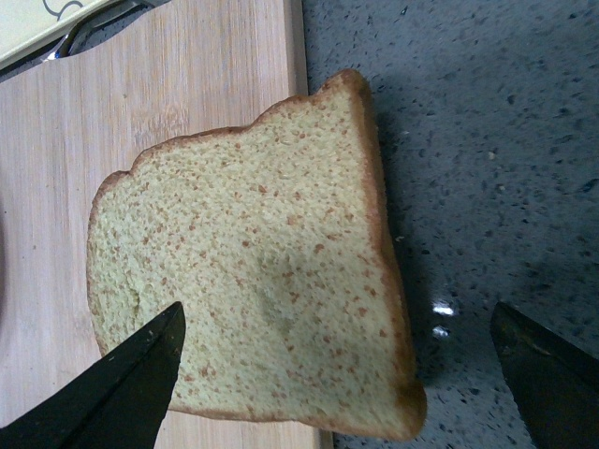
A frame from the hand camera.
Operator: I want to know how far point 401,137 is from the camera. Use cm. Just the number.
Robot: 13.5
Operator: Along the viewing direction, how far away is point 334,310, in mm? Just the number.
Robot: 114
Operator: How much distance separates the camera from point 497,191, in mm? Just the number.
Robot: 121
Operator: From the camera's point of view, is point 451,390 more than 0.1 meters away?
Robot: yes
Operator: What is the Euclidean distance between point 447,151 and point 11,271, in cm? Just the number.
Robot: 26.2
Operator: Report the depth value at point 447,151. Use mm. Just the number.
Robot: 128
